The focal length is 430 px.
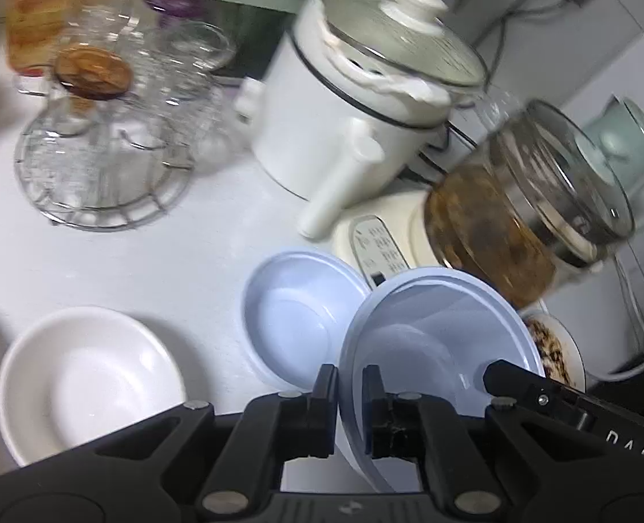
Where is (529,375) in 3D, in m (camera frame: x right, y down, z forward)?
(0.097, 0.053, 0.181)

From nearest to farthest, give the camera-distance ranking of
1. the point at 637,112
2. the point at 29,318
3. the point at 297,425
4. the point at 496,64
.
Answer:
the point at 297,425, the point at 29,318, the point at 637,112, the point at 496,64

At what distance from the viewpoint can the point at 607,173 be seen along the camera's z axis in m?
0.301

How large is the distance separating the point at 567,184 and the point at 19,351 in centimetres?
38.3

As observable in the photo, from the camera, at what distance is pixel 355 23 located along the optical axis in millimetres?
301

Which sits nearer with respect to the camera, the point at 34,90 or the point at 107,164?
the point at 107,164

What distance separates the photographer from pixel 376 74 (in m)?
0.299

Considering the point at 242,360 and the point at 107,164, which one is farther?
the point at 242,360

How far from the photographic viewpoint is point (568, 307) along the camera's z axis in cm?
56.4

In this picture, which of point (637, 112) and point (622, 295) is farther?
point (622, 295)

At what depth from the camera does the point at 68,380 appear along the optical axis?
25.5cm

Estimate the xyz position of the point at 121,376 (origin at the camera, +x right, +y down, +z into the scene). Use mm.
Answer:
(-143, 79, 275)

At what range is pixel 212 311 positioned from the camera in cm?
33.1

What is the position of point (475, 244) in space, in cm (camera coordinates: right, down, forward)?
(13.0, -1.6, 35.1)

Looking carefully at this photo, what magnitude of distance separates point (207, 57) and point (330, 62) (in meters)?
0.093

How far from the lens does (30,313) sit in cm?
26.1

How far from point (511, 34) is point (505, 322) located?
2.061 ft

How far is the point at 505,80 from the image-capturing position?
71.9cm

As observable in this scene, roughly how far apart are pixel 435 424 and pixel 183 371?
0.248m

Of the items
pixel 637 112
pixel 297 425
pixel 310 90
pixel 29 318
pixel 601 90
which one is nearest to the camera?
pixel 297 425

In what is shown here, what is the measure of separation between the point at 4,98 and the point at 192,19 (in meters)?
0.223

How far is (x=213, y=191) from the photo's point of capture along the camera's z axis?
0.388 metres

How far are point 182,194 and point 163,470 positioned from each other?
1.091 ft
